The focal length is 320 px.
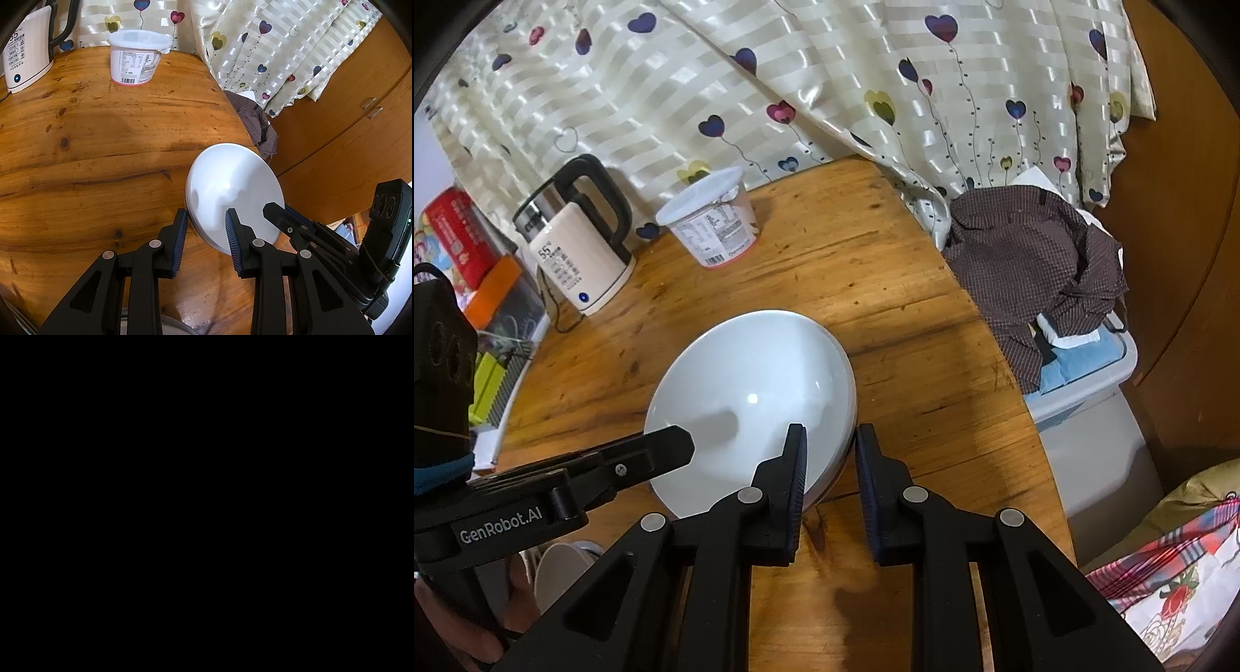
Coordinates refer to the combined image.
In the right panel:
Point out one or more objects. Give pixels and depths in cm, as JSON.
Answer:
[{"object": "brown checked cloth", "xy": [1034, 258], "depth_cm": 42.9}, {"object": "cream kettle", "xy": [579, 248], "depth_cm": 36.9}, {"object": "white bowl", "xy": [750, 383], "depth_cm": 17.7}, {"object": "white plastic tub", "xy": [713, 223], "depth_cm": 30.7}, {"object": "heart-print curtain", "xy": [828, 78], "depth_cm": 33.4}]

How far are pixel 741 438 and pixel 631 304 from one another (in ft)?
1.136

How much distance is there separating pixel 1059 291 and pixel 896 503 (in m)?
0.529

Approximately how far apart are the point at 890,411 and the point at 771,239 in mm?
264

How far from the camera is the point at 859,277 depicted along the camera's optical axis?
26.6cm

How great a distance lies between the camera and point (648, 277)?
16.72 inches

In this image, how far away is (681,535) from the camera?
6.4cm

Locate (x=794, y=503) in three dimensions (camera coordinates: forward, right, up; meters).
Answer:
(0.080, -0.009, -0.042)

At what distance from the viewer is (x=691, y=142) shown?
1.474 feet

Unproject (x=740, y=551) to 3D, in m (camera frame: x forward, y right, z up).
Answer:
(0.062, -0.020, -0.047)

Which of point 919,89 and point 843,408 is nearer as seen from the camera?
point 843,408

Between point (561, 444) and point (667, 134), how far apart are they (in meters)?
0.533

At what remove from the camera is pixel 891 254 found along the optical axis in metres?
0.273

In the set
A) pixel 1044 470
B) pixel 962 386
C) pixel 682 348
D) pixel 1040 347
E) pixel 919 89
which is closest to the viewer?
pixel 1044 470

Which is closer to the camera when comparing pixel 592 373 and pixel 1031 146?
pixel 592 373

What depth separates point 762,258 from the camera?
336 millimetres

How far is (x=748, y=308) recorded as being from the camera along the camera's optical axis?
28.8 centimetres

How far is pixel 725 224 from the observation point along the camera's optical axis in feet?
1.042
